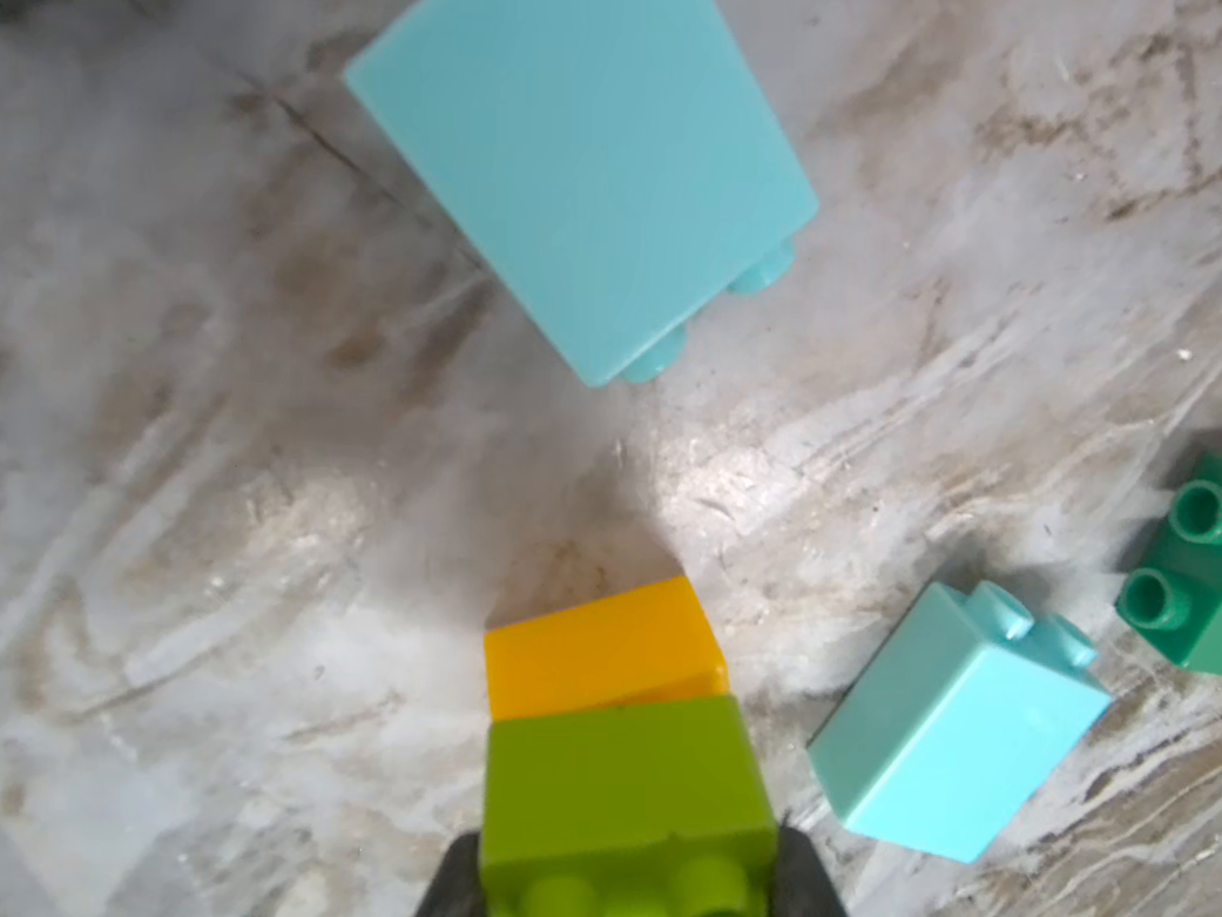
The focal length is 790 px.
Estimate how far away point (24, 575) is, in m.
0.10
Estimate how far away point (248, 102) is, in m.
0.08
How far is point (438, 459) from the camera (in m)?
0.10
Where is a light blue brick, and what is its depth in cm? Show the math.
Pixel: (978, 699)
Endpoints: (870, 836), (1037, 620)
Apparent span = sqrt((1037 - 870)^2 + (836 - 620)^2) = 273 px
True span ≈ 4.4 cm
Distance from the camera = focal length * true span / apparent span = 790 * 4.4 / 273 = 12.7 cm
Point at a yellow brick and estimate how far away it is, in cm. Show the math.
Pixel: (626, 649)
Endpoints: (486, 661), (712, 634)
Apparent span = sqrt((712 - 486)^2 + (661 - 634)^2) = 228 px
True span ≈ 3.2 cm
Distance from the camera = focal length * true span / apparent span = 790 * 3.2 / 228 = 11.1 cm
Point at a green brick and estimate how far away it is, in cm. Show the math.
Pixel: (626, 806)
Endpoints: (490, 907), (768, 872)
Apparent span = sqrt((768 - 490)^2 + (907 - 872)^2) = 280 px
True span ≈ 3.0 cm
Distance from the camera = focal length * true span / apparent span = 790 * 3.0 / 280 = 8.5 cm
